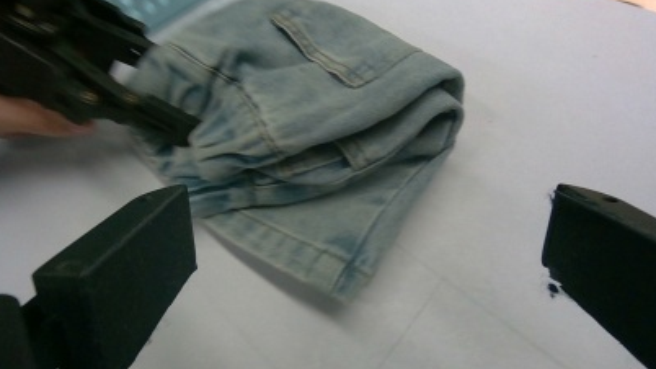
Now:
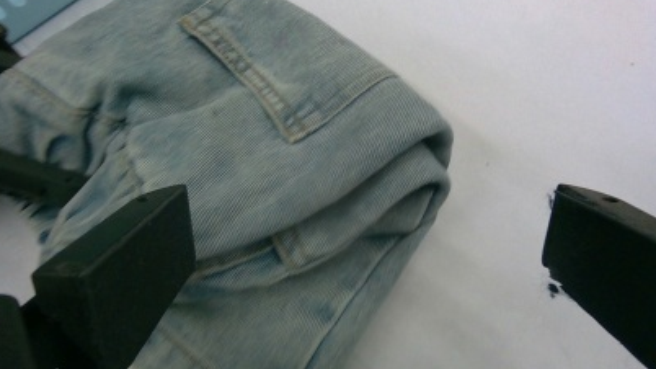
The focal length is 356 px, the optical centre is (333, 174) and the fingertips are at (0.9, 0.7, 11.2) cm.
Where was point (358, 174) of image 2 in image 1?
[404, 98]
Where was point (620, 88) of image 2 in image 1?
[588, 72]
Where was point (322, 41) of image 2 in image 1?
[370, 31]
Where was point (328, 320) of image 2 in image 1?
[382, 204]
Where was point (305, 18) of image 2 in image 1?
[357, 19]
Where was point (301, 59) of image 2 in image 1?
[355, 42]
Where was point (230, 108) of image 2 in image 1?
[310, 69]
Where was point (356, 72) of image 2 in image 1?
[396, 47]
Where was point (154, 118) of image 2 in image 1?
[259, 73]
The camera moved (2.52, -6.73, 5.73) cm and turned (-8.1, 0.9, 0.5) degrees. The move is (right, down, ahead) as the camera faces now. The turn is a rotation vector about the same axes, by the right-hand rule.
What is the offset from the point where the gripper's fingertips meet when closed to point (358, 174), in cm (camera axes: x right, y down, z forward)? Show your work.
Same point in image 1: (404, 98)
Lens distortion: small
Without the rotation = (404, 98) rotated by (8.1, -0.9, -0.5) degrees = (400, 43)
Disparity in y = 43 - 174 = -131 px
Pixels from centre = 43 - 174 = -131 px
Depth = (focal length · move down - pixels from centre · move ahead) / disparity = (356 · (-6.73) - (-131) · 5.73) / (-131) = (-2395.88 - (-750.63)) / (-131) = -1645.25 / (-131) = 12.6 cm
Right of the camera = (x - centre x) · depth / focal length = (358 - 333) · 12.6 / 356 = 0.9 cm
Down from the camera = (y - centre y) · depth / focal length = (174 - 174) · 12.6 / 356 = 0.0 cm
Offset = (right, down, depth) - fingertips = (0.9, 0.0, 12.6) - (0.9, 0.7, 11.2) = (0.0, -0.7, 1.4) cm
If I closed now, would that point be between the fingertips? maybe
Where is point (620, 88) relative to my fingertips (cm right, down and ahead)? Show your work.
Same point in image 1: (588, 72)
Lens distortion: small
Without the rotation = (588, 72) rotated by (8.1, -0.9, -0.5) degrees = (592, 14)
Disparity in y = 14 - 88 = -74 px
Pixels from centre = 14 - 174 = -160 px
Depth = (focal length · move down - pixels from centre · move ahead) / disparity = (356 · (-6.73) - (-160) · 5.73) / (-74) = (-2395.88 - (-916.8)) / (-74) = -1479.08 / (-74) = 20.0 cm
Right of the camera ≈ 16.3 cm
Down from the camera ≈ -4.8 cm
Offset = (right, down, depth) - fingertips = (16.3, -4.8, 20.0) - (0.9, 0.7, 11.2) = (15.4, -5.5, 8.8) cm
If I closed now, would that point be between the fingertips? no
